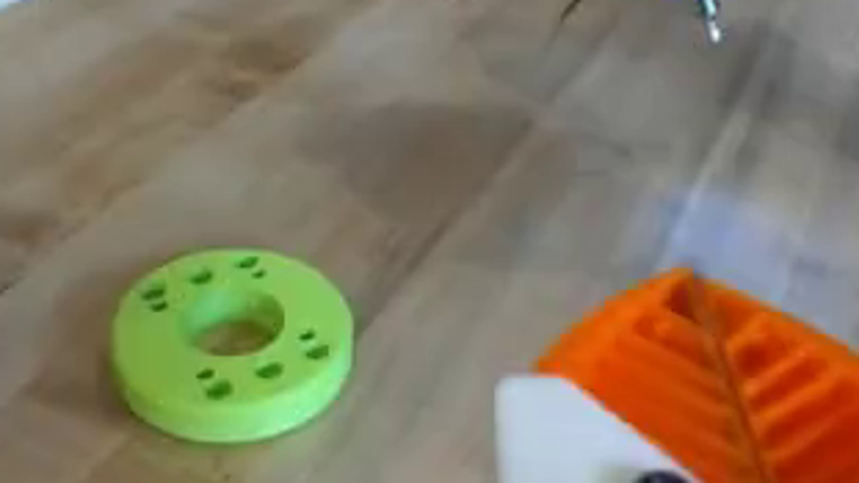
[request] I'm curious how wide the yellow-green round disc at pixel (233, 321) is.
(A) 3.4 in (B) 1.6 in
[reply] A
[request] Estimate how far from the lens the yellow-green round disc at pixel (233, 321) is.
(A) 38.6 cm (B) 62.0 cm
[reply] A
